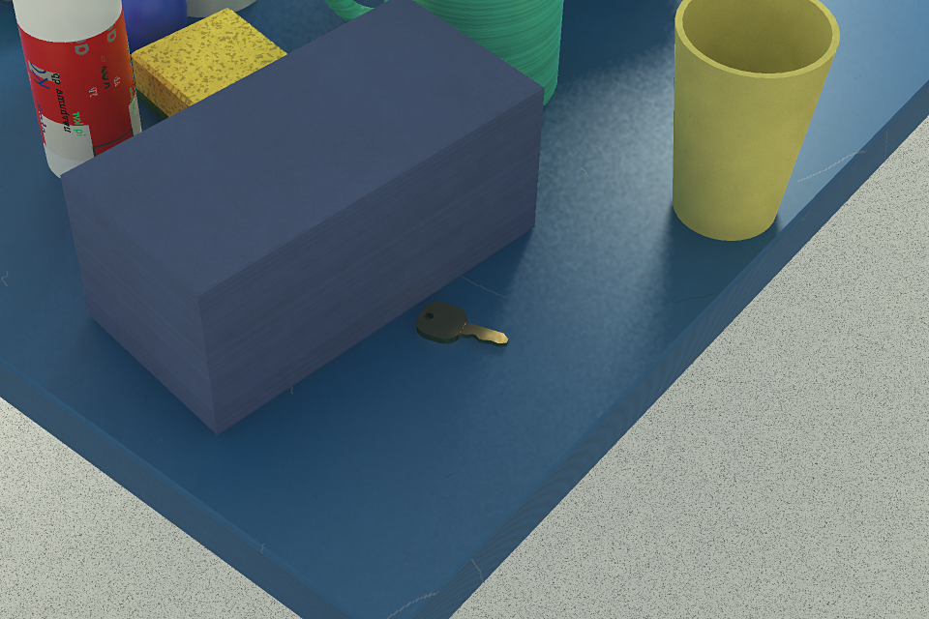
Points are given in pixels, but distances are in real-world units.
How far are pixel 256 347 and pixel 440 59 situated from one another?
148 millimetres

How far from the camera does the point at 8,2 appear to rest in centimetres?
84.9

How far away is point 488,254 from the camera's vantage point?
0.73 metres

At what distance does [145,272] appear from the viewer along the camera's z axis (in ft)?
2.05

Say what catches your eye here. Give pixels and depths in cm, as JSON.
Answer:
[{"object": "box", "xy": [305, 206], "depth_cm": 63.0}, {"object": "key", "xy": [453, 326], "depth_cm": 69.5}]

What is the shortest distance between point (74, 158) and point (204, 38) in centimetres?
9.0

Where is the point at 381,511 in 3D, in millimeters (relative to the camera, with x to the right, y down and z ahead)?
(-32, 77, 633)

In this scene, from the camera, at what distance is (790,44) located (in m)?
0.71

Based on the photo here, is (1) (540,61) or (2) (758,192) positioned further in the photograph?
(1) (540,61)

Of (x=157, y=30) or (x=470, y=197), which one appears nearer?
(x=470, y=197)

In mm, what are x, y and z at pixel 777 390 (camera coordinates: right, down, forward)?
(338, 87, 1789)

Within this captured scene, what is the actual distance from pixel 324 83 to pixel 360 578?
8.10 inches

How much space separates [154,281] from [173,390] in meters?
0.06

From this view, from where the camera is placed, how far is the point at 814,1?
27.36 inches

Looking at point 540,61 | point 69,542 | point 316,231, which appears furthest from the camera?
point 69,542

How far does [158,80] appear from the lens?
2.515 feet

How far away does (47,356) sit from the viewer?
683 millimetres

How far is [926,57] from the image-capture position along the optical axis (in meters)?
0.83
